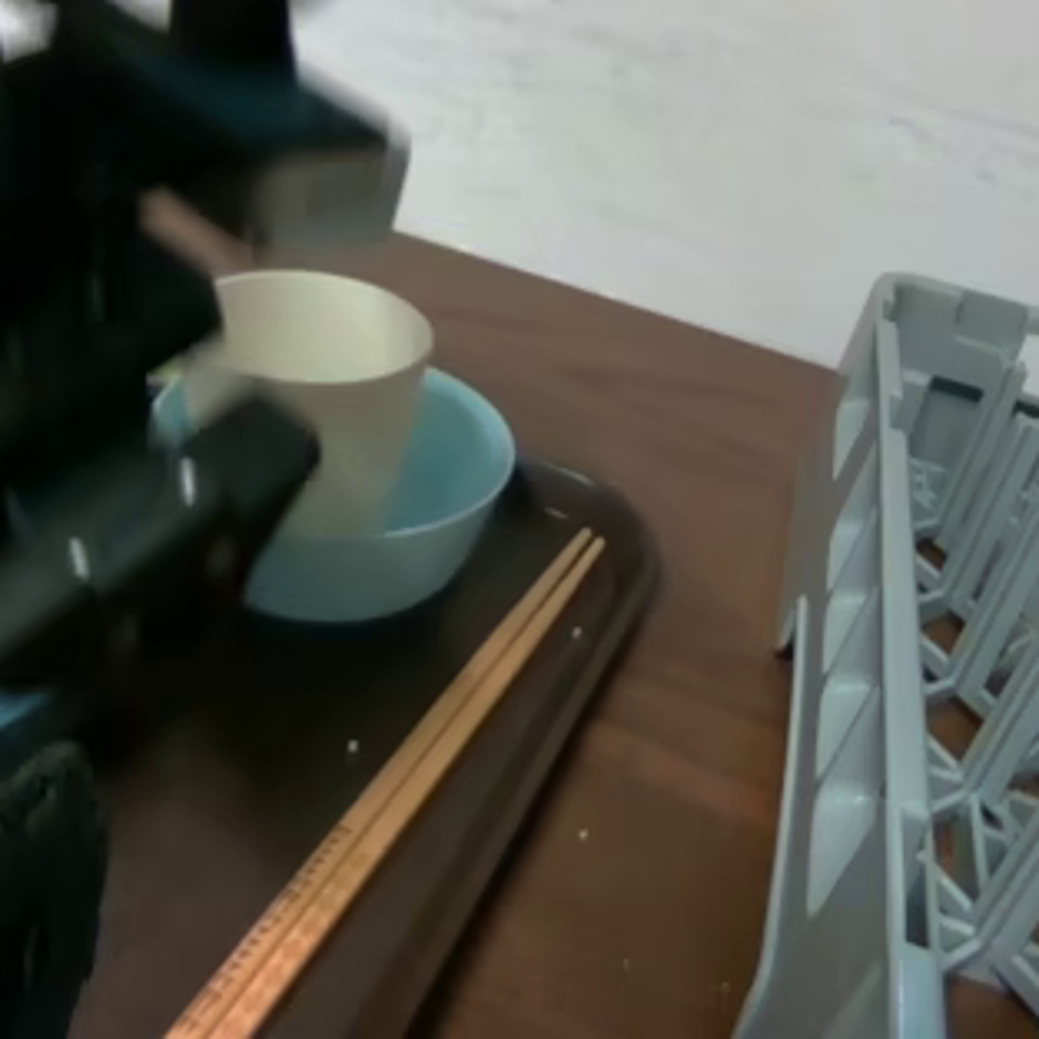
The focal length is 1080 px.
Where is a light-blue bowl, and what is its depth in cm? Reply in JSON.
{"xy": [326, 579], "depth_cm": 33.3}
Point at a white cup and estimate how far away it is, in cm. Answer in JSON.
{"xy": [326, 343], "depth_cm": 33.8}
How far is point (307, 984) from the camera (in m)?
0.242
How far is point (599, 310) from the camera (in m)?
0.618
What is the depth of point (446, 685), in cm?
33.6
